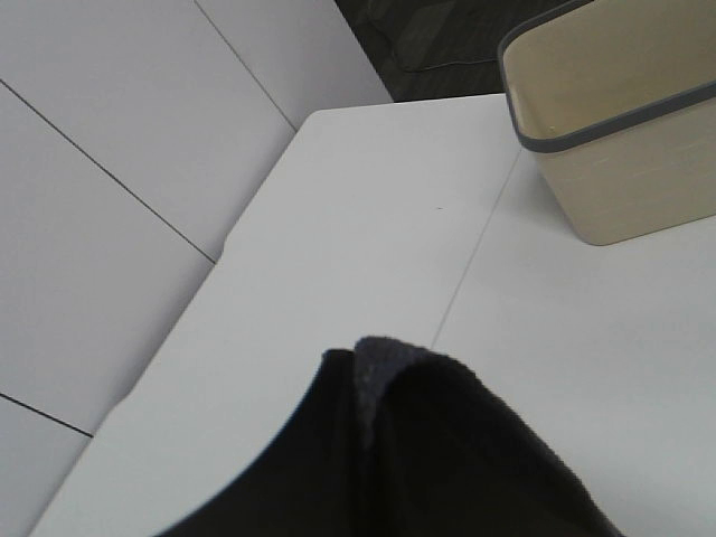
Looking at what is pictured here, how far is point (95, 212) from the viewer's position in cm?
100.5

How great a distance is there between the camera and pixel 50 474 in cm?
98.4

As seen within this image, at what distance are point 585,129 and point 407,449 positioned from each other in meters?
0.569

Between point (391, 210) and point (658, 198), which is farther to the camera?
point (391, 210)

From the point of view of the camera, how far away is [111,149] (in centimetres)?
102.0

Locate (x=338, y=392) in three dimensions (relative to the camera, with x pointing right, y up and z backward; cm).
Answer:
(-0.3, -2.6, -9.6)

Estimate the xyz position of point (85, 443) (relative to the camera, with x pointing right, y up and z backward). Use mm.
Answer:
(-496, -366, -1024)

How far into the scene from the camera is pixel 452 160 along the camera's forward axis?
38.18 inches

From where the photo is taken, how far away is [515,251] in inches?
30.80

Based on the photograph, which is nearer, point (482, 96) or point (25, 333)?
point (25, 333)

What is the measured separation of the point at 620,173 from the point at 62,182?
87.0 cm

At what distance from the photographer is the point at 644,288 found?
25.73 inches

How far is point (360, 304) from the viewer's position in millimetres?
876

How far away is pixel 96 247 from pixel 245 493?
1049 millimetres

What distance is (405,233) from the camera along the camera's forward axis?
0.921m

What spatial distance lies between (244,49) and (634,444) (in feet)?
3.522

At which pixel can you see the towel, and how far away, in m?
[448, 471], 0.073 m

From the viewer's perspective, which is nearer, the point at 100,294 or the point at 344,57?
the point at 100,294
